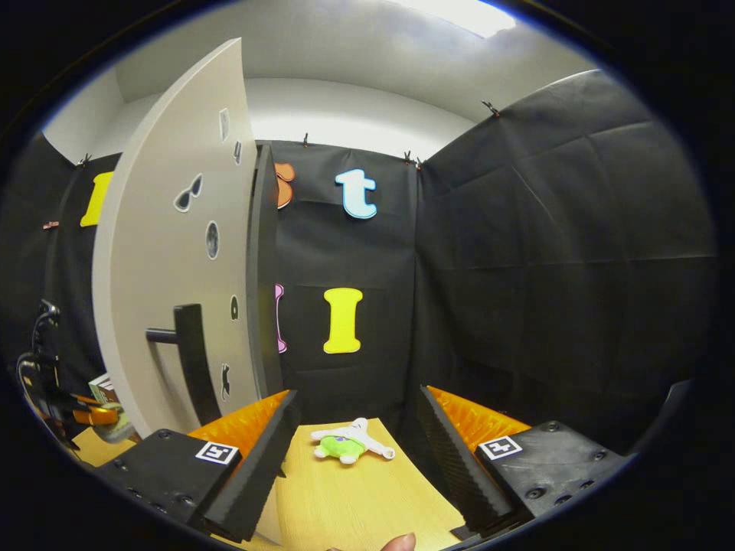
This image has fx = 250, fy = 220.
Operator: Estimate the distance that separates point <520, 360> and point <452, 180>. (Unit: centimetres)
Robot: 77.5 centimeters
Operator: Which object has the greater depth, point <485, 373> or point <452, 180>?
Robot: point <452, 180>
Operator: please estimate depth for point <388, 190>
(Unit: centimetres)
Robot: 109.7 centimeters
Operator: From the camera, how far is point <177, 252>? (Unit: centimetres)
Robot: 14.0 centimeters
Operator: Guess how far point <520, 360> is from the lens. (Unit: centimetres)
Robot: 56.7 centimeters
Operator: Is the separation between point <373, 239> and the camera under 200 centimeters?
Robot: yes
